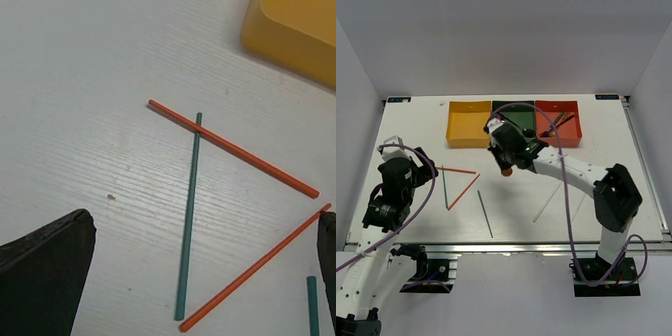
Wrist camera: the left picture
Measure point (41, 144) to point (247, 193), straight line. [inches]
7.4 inches.
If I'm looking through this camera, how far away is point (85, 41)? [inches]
15.1 inches.
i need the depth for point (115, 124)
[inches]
14.6 inches.
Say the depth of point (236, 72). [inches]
15.9 inches.
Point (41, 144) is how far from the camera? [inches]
14.0 inches.
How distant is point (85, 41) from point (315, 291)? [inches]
12.4 inches.
